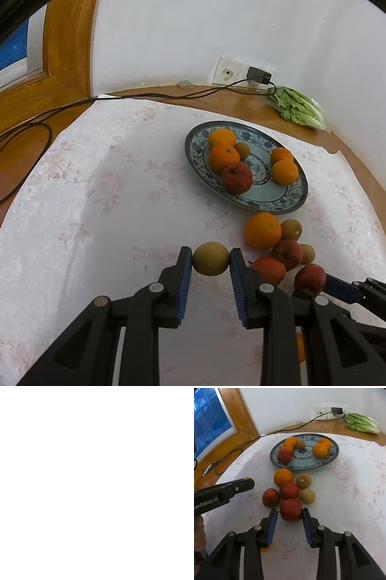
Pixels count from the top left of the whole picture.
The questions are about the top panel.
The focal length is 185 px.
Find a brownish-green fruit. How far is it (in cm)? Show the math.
Pixel: (211, 258)
Edges: (210, 241), (210, 276)
Size in pixels = 276 - 241 = 35 px
Real size ≈ 2.3 cm
Distance from the camera = focal length · real size / size in pixels = 185 · 2.3 / 35 = 12.2 cm
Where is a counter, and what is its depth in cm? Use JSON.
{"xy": [96, 210], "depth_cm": 15.0}
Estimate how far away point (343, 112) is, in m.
0.501
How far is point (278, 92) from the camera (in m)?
0.431
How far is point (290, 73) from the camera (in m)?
0.554
